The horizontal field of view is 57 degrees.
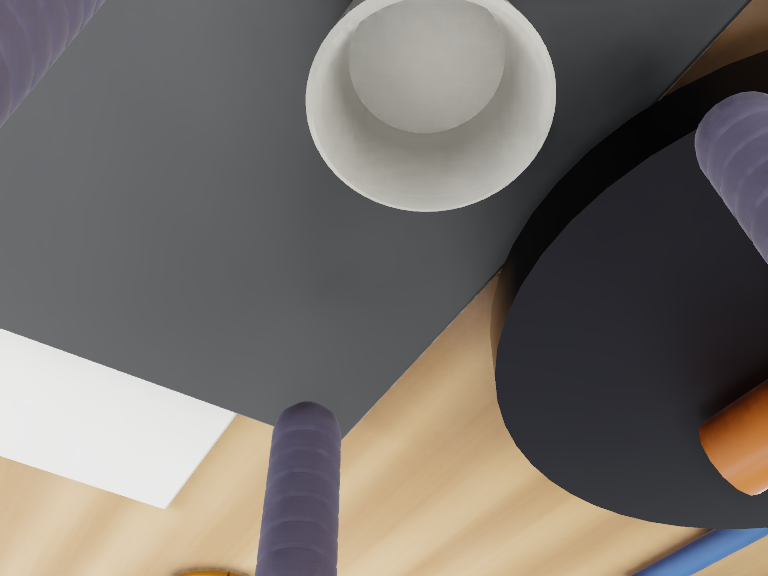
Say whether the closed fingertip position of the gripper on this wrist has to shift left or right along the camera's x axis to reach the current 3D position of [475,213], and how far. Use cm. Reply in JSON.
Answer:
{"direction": "right", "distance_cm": 2.5}

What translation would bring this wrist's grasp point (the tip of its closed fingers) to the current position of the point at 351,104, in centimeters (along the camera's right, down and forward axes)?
(-0.6, -2.2, 1.4)

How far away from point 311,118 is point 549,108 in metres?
0.046

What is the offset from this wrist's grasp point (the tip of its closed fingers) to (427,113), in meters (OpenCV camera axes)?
(0.011, -0.022, 0.021)

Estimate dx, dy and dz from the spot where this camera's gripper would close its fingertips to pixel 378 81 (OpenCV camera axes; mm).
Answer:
(0, -27, 16)

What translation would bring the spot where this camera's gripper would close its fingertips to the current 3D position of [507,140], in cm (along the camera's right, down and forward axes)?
(2.7, -1.3, 0.9)

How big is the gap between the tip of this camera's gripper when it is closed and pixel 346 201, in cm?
4.9

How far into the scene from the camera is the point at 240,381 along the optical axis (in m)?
0.236

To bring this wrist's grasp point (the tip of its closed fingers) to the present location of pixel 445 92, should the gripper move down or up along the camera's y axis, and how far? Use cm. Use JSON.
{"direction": "up", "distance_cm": 2.5}

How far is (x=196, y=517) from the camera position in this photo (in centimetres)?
32.4

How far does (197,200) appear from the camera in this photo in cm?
18.8

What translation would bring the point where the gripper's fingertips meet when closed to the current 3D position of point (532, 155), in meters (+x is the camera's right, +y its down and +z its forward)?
(0.031, -0.009, 0.003)

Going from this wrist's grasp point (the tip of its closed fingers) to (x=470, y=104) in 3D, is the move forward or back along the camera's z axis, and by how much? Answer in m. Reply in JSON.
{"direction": "forward", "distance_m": 0.019}

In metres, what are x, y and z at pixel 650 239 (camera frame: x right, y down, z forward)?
(0.065, -0.012, 0.172)

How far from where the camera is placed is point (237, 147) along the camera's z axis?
0.581 ft

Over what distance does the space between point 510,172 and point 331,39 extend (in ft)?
0.148

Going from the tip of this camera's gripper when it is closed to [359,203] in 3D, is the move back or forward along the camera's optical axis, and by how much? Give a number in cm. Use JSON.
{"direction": "forward", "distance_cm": 4.8}

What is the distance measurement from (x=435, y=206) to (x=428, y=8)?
4.0 cm

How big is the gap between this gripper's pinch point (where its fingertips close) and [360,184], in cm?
1.0

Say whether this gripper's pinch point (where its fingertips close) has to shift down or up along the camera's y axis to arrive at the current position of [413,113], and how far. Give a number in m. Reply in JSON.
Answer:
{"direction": "up", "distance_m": 0.022}
